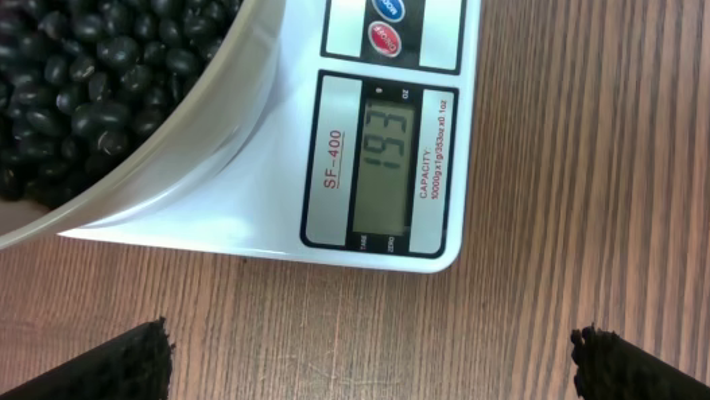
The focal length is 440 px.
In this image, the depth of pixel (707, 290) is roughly seventeen centimetres.
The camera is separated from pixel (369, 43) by seventeen centimetres.
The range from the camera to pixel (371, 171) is seventeen centimetres.
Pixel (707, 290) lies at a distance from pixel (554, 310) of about seven centimetres.
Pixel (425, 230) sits seventeen centimetres from the camera.
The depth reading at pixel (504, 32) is nineteen centimetres.
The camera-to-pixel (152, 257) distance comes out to nineteen centimetres.
